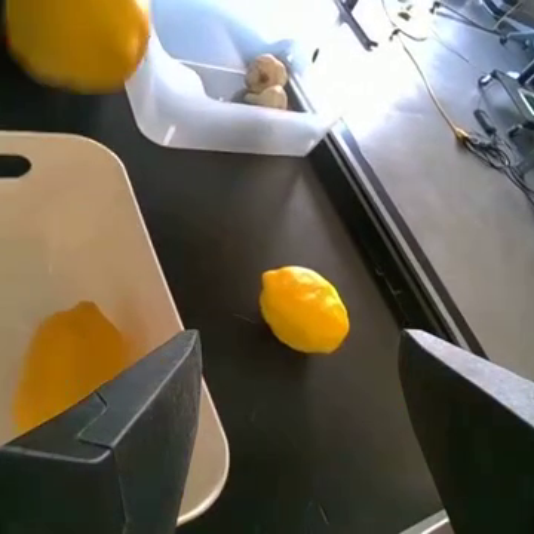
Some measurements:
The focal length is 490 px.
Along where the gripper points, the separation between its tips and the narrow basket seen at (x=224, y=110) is 0.304 m.
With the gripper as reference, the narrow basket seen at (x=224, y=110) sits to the left.
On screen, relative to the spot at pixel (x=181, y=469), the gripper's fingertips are higher.
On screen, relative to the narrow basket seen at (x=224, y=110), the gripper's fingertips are lower.
